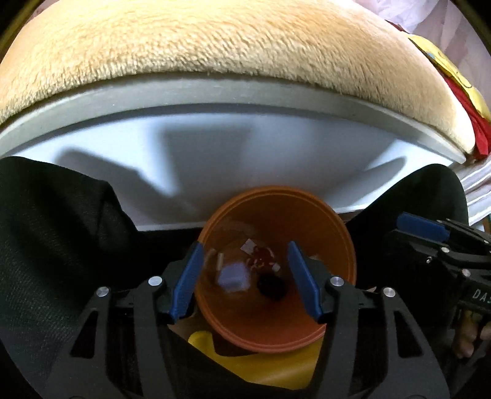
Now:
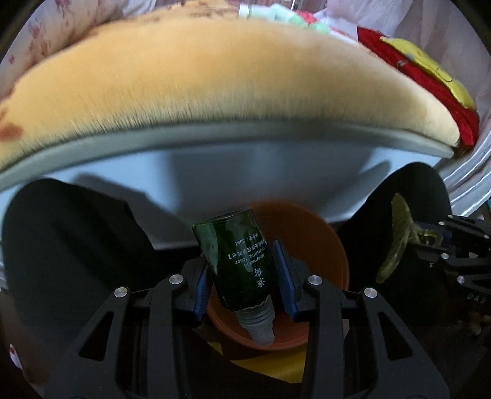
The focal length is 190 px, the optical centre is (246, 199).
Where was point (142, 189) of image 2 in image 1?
[133, 166]
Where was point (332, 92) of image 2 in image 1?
[377, 65]
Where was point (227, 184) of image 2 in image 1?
[233, 163]
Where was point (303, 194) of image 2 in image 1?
[315, 182]
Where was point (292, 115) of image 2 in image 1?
[329, 83]
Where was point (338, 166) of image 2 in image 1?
[358, 156]
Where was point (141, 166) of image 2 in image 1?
[130, 136]
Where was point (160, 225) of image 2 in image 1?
[153, 207]
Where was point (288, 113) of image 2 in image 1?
[325, 79]
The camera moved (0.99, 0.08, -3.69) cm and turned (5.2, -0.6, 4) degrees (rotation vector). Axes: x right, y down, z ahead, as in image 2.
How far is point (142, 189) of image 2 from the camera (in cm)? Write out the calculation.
In image 1: (133, 166)
Lens distortion: too large to triangulate
Depth ≈ 20.9 cm
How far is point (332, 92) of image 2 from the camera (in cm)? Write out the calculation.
In image 1: (377, 65)
Lens distortion: too large to triangulate
Depth ≈ 11.4 cm
